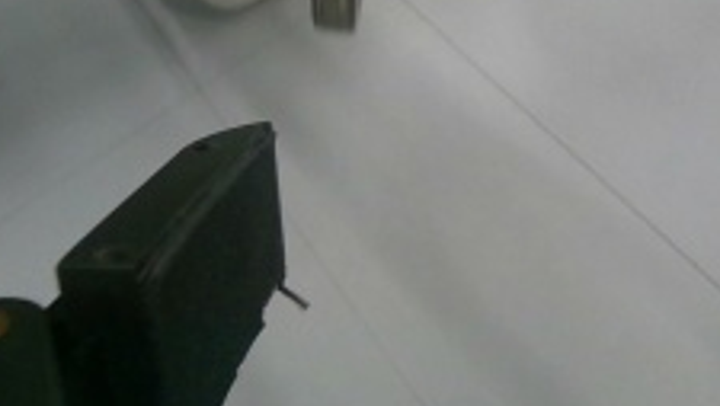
closer: point (638, 225) or point (100, 36): Point (638, 225).
front-most of point (427, 273), point (20, 27): Point (427, 273).
front-most of point (78, 4), point (478, 350): Point (478, 350).
lens-to-point (456, 257) distance: 236 mm.
